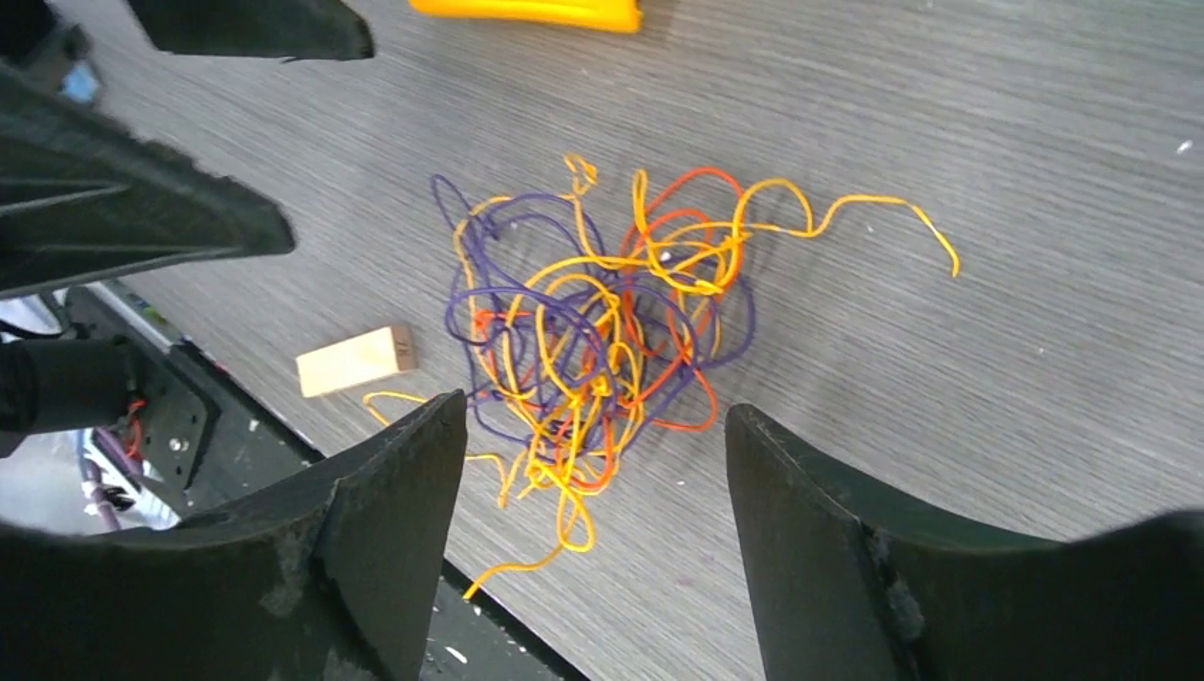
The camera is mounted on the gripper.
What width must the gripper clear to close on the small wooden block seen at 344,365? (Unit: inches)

Somewhere near 1 inch.

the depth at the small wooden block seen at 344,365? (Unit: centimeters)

33 centimeters from the camera.

